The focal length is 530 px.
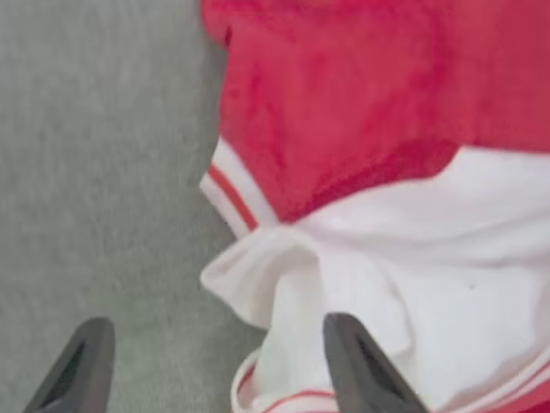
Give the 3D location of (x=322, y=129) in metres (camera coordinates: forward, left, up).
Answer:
(0.182, -0.015, 0.026)

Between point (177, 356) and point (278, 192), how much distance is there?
70 mm

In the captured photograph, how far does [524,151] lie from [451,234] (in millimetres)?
40

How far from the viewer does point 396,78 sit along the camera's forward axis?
7.35 inches

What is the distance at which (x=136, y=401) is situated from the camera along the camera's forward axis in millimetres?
186

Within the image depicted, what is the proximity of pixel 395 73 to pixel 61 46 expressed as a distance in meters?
0.120

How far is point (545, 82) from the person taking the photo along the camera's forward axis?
19.5 cm

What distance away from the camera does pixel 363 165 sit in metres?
0.186

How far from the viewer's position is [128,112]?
19.3 centimetres

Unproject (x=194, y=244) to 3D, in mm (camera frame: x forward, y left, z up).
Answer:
(192, 30, -14)

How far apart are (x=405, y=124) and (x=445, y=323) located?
0.068 meters

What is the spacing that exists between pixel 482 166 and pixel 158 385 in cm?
13.7

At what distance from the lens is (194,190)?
19.3 cm

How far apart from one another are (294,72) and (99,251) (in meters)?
0.094

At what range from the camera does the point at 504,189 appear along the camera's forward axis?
0.186m

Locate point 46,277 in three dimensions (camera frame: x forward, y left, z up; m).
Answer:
(0.186, 0.084, -0.026)

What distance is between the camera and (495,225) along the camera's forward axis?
0.184 metres

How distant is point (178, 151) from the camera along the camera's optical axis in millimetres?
193
